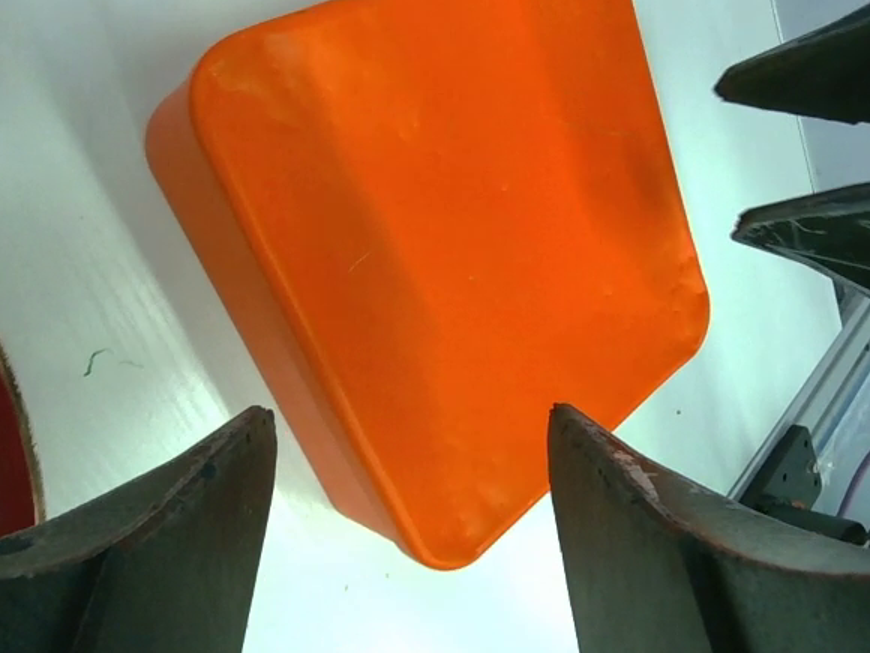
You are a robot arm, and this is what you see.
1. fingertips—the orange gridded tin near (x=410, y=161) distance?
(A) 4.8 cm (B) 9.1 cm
B
